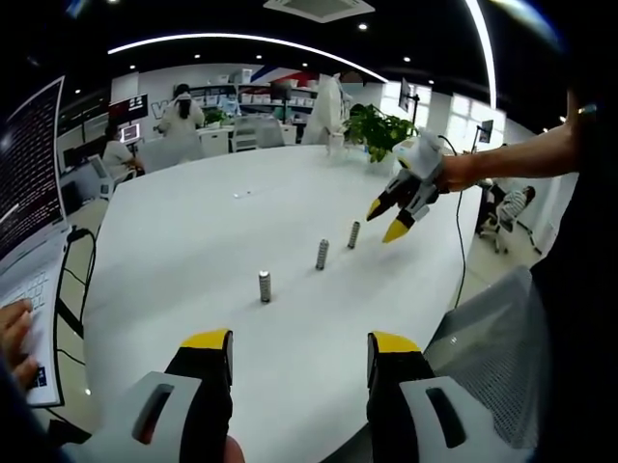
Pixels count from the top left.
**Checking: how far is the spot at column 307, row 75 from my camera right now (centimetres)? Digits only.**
473.9

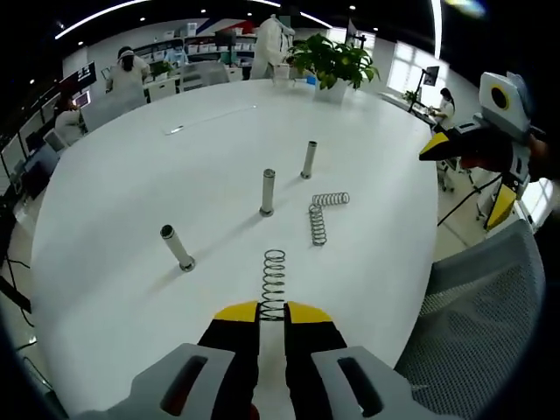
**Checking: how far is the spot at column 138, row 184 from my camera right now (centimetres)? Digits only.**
24.3

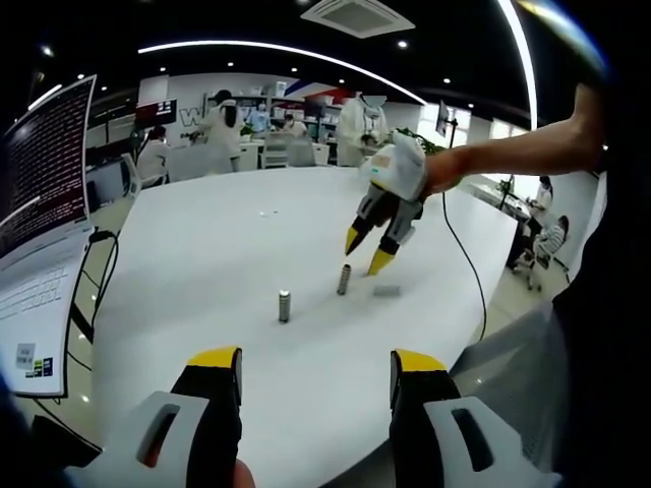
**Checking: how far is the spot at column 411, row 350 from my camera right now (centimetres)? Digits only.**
28.0

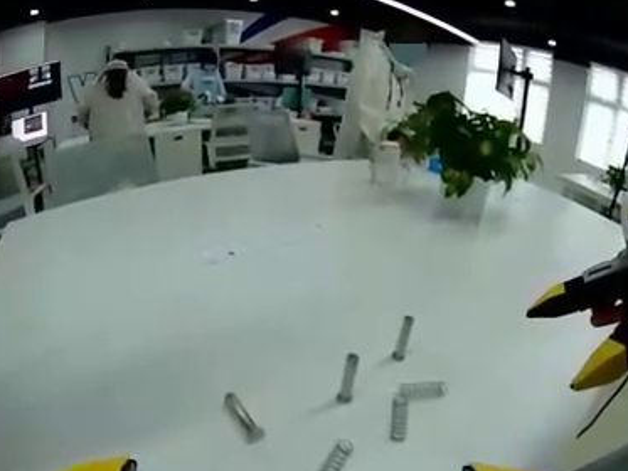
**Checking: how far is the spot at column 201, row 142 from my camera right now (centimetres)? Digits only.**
293.1

